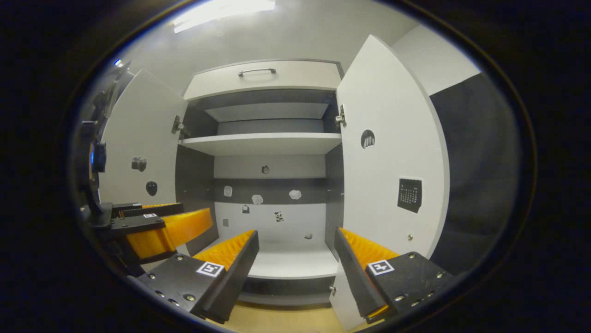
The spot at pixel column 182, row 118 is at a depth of 36 cm.
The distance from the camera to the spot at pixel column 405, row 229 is 14 cm.
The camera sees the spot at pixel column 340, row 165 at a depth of 46 cm.
